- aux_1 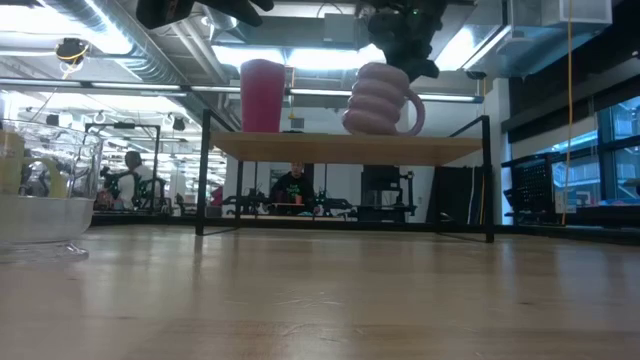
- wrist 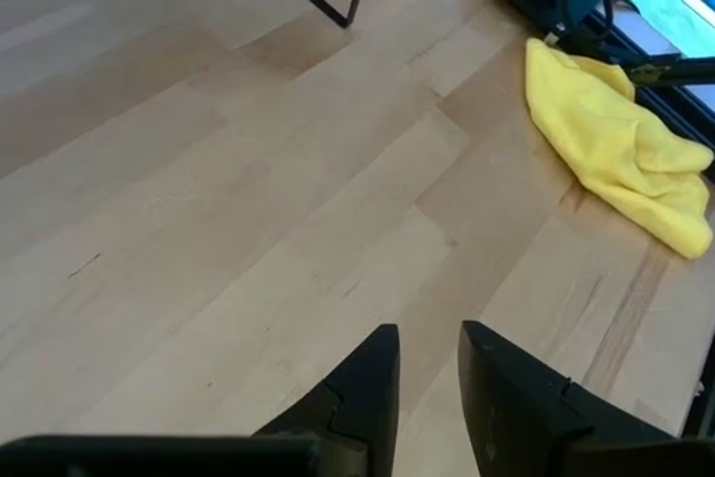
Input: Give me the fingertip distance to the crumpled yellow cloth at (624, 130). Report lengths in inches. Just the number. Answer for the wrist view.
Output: 16.3
